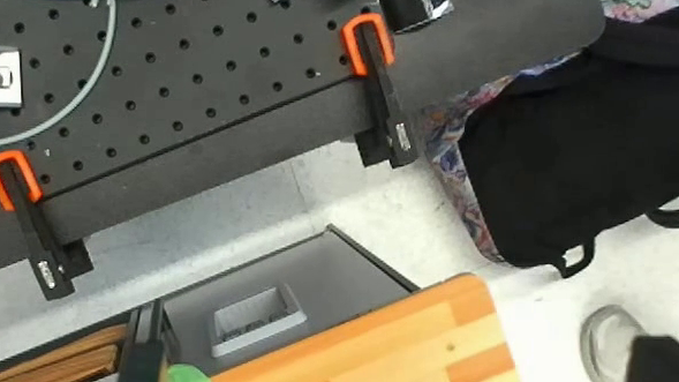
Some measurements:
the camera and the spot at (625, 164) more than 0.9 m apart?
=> yes
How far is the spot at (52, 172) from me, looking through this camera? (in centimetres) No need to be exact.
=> 60 cm
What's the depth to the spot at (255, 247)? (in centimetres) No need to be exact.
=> 137 cm
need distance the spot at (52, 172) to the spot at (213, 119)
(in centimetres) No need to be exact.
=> 12 cm
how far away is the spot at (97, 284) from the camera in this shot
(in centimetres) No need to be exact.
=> 133 cm
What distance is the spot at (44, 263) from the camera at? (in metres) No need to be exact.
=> 0.58 m
